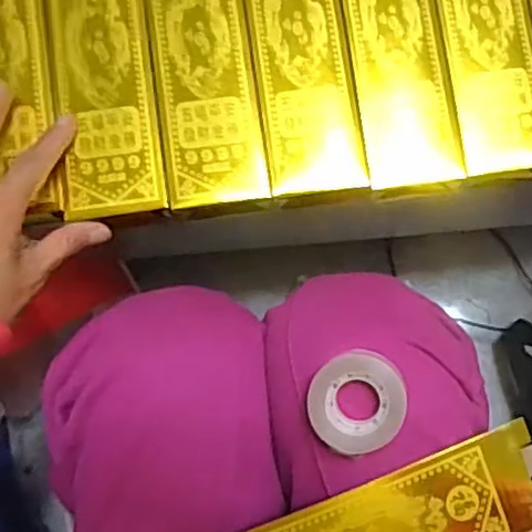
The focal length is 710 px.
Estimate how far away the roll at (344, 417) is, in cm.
39.2
